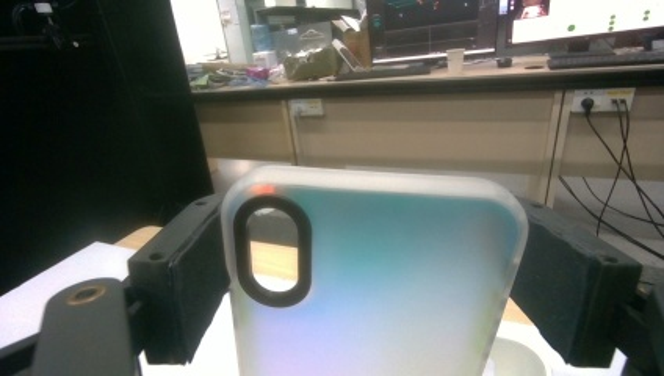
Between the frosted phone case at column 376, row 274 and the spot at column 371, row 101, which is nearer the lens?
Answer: The frosted phone case at column 376, row 274.
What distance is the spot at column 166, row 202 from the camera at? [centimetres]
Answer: 156.2 cm.
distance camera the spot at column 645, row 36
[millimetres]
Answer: 1405 mm.
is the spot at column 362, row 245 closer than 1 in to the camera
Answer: No.
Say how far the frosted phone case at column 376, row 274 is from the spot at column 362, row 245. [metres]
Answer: 0.009 m.
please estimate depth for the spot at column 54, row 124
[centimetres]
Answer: 118.5 cm.
